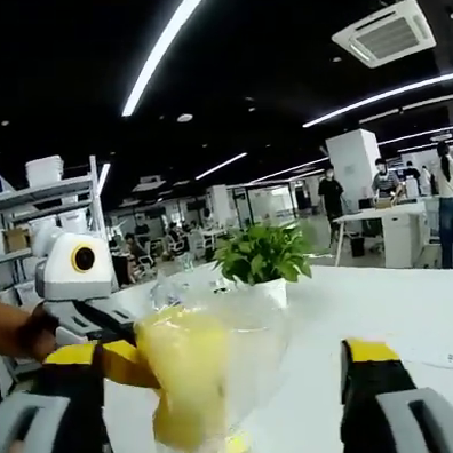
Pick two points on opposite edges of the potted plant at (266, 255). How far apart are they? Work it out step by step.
True size: about 22.9 cm
Endpoints: (251, 285), (281, 227)
Size in pixels = sqrt((281 - 251)^2 + (285 - 227)^2) = 65 px
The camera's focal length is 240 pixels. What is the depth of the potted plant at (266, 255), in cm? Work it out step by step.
Distance = focal length * true size / size in pixels = 240 * 22.9 / 65 = 84.6 cm
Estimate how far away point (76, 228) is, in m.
1.989
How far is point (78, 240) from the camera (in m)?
0.200
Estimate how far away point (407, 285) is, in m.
0.719
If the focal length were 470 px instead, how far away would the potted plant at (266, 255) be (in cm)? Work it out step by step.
Distance = focal length * true size / size in pixels = 470 * 22.9 / 65 = 165.6 cm
